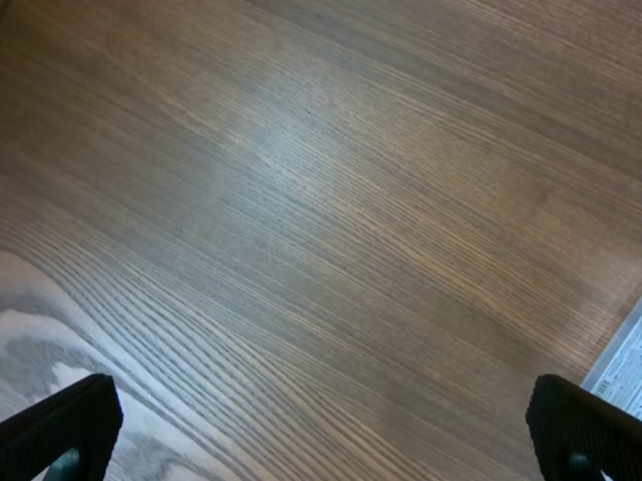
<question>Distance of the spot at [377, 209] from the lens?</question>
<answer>~33.2 cm</answer>
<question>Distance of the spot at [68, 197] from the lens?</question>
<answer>~37.3 cm</answer>
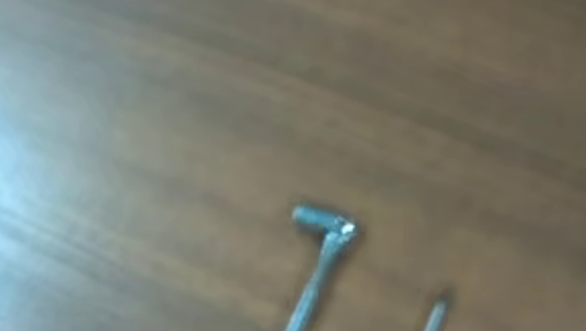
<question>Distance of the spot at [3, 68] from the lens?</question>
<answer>~42.9 cm</answer>
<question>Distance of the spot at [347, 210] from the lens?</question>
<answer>~38.8 cm</answer>
